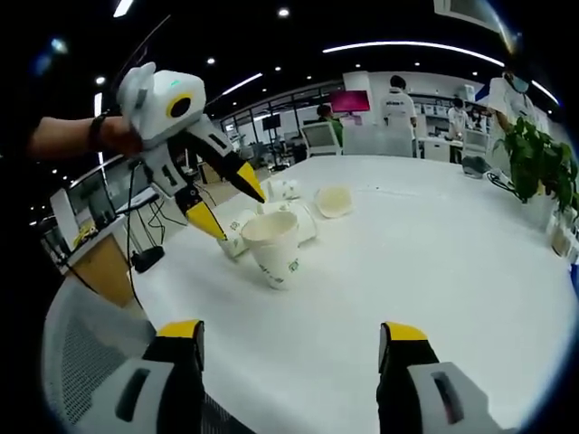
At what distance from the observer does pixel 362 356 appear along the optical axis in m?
0.15

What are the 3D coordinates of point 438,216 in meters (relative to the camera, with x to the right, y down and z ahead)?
(0.339, -0.037, 0.339)

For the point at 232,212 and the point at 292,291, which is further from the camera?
the point at 232,212

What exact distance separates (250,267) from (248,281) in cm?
3.7

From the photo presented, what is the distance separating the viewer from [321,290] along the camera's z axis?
0.25 m

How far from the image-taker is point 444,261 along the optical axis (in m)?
0.23

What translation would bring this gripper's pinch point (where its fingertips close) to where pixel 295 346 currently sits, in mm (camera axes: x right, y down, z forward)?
(-5, 70, 55)

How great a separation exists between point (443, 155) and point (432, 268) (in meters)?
2.69

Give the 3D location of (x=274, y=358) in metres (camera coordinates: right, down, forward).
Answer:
(-0.017, 0.136, 0.174)

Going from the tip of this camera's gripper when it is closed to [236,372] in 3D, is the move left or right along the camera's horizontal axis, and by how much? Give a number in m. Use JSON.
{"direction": "left", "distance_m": 0.069}

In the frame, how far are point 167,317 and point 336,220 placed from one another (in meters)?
0.38

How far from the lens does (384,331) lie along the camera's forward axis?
0.09 m

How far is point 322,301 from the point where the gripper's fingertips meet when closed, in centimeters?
11.5

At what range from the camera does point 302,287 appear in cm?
26.1

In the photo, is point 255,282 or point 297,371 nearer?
point 297,371

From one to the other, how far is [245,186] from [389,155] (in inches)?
41.11

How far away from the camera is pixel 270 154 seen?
4880 millimetres

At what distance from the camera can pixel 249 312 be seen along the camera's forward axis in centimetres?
23.8

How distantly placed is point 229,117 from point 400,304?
630.6 cm

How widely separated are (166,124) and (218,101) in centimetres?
611.8

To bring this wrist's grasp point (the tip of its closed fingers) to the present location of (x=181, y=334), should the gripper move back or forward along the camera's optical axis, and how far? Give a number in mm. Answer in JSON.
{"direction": "back", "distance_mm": 50}

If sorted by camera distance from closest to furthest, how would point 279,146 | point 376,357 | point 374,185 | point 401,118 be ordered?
1. point 376,357
2. point 374,185
3. point 401,118
4. point 279,146

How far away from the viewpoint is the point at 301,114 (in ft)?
15.24

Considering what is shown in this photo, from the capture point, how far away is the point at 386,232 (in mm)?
332

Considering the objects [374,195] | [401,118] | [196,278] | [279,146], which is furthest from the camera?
[279,146]

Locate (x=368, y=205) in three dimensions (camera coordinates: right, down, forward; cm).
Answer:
(19.6, -6.7, 44.4)
